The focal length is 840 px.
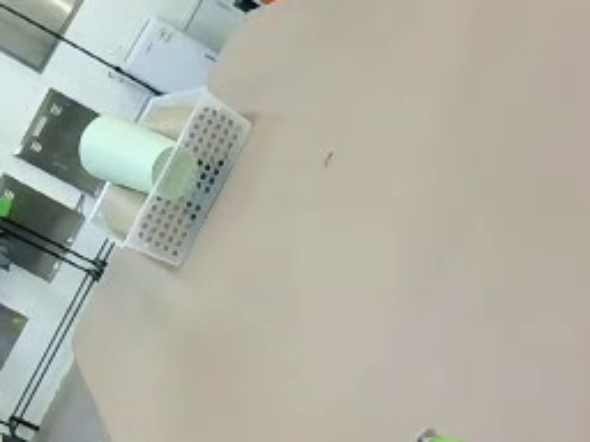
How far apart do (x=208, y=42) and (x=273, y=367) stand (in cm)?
385.0

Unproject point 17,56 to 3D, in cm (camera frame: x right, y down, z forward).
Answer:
(-136.6, -82.1, 393.0)

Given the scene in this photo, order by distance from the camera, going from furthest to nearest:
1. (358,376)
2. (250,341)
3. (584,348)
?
(250,341) > (358,376) > (584,348)

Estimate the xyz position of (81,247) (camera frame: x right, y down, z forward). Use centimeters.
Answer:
(-108.7, 13.9, 418.2)

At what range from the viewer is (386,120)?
0.678m

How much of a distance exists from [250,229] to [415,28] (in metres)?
0.257

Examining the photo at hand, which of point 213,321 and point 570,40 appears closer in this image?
point 570,40

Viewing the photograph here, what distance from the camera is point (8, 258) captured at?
160.08 inches

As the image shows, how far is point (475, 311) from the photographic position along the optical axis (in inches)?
18.39

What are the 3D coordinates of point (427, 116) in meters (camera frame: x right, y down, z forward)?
(0.101, -0.078, 0.623)

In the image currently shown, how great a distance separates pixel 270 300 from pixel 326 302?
9.2 cm

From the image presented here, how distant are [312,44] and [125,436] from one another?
0.472 meters

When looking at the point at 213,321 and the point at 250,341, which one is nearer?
the point at 250,341

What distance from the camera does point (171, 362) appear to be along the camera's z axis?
832 mm

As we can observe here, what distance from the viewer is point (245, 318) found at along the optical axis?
0.730m

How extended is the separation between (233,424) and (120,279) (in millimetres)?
533

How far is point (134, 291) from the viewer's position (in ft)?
3.466

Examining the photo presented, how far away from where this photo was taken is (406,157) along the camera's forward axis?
0.620m

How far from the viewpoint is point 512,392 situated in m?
0.411

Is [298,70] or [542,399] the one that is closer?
[542,399]

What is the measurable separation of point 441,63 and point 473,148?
0.386ft

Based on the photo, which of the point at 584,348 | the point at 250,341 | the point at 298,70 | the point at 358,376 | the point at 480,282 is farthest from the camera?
the point at 298,70

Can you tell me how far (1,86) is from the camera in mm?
3912
